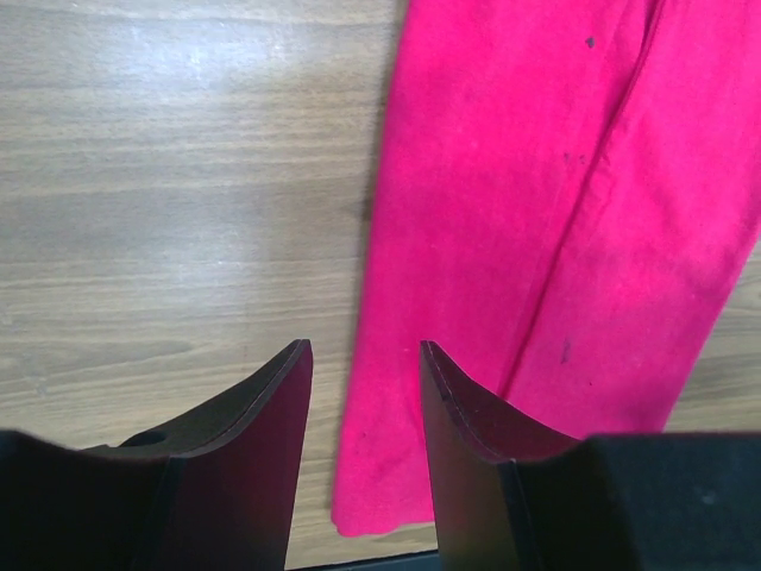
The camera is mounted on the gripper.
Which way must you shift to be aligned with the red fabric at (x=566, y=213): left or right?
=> right
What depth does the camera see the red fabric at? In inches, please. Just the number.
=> 9.5
